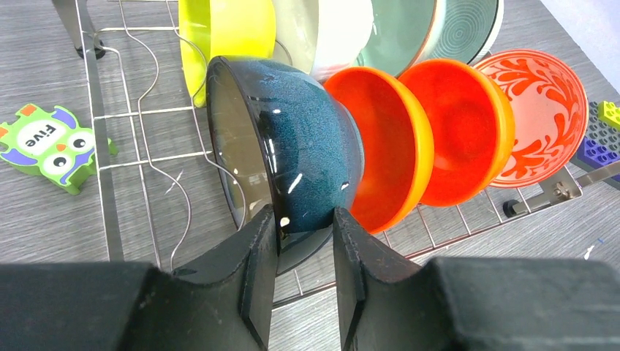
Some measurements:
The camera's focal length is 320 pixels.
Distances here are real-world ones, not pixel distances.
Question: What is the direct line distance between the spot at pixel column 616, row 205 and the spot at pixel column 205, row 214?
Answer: 49.7 centimetres.

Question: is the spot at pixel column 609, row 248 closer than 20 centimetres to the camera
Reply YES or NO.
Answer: NO.

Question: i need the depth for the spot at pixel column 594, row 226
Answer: 37.2 centimetres.

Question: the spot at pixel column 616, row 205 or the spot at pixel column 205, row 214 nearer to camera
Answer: The spot at pixel column 205, row 214.

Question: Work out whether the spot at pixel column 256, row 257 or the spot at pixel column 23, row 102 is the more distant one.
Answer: The spot at pixel column 23, row 102.

